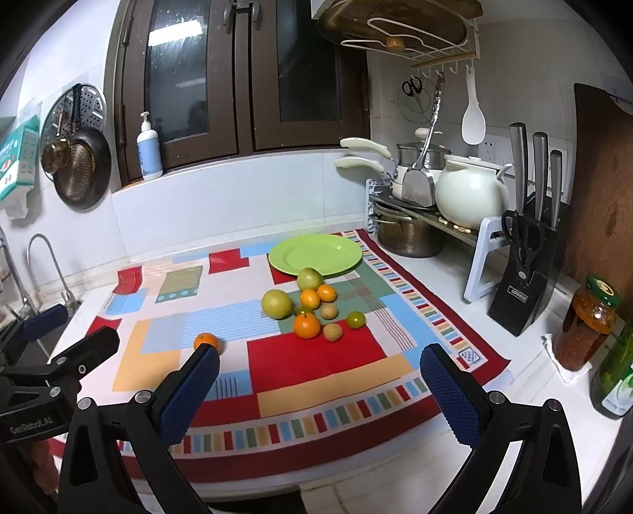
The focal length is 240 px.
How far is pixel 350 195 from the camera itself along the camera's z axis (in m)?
0.68

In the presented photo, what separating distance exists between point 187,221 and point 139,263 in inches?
7.50

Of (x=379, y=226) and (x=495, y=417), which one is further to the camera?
(x=379, y=226)

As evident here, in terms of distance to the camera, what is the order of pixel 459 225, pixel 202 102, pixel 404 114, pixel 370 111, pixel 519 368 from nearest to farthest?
pixel 519 368, pixel 459 225, pixel 202 102, pixel 404 114, pixel 370 111

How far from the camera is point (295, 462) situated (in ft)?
0.64

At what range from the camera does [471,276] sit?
1.214ft

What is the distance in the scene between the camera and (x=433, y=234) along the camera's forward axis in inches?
21.47

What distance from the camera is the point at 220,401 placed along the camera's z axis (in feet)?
0.85

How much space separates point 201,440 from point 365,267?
46.3 cm

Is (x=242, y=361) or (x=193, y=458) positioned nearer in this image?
(x=193, y=458)

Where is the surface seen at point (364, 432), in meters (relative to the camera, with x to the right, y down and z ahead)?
(0.048, 0.177, 0.223)

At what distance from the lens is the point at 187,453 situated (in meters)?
0.19

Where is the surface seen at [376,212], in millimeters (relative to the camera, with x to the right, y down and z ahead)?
(146, -155, 613)

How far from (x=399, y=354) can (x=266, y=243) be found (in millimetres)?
458

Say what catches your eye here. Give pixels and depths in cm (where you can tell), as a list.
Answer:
- lone orange (206,341)
- empty green plate (315,254): 60.3 cm
- green bottle (615,380)
- white kettle (471,196): 34.7 cm
- knife block (512,311): 31.9 cm
- jar (586,324)

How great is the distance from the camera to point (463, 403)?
0.07m

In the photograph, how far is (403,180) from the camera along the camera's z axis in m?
0.52

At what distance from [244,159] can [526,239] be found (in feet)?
2.03
